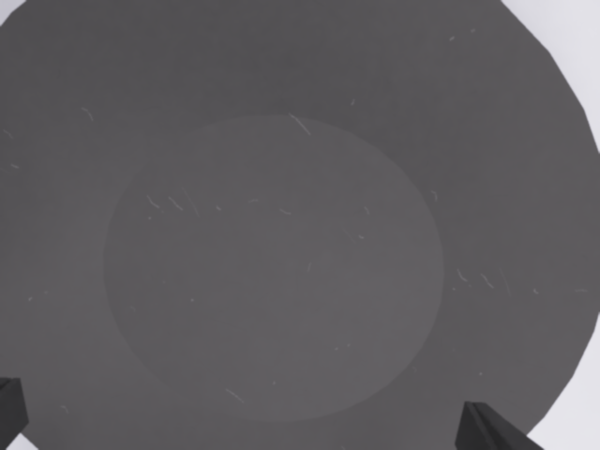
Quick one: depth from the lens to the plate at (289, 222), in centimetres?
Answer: 12.5 centimetres
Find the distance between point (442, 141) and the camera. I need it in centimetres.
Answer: 11.1 centimetres
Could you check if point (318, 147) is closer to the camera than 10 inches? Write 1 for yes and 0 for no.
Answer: 1
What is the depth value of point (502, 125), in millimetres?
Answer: 105 millimetres
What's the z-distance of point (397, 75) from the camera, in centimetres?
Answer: 10.4 centimetres
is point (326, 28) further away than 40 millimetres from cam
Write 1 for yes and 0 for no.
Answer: 1
